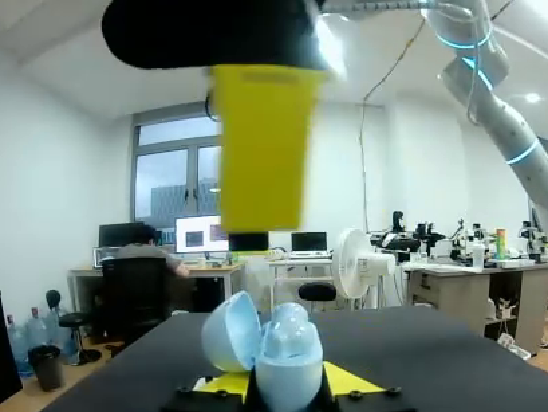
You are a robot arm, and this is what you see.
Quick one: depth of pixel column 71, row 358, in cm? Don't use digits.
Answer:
One hundred fifty-five centimetres.
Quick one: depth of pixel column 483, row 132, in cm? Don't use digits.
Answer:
Two hundred sixty-three centimetres.
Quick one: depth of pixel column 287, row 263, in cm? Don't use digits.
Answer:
Two hundred nine centimetres.
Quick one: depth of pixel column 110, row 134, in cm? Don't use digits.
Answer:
Two hundred ninety-five centimetres.
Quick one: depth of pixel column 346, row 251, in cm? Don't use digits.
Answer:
One hundred nineteen centimetres.
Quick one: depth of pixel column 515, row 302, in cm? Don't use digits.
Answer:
One hundred seventeen centimetres.
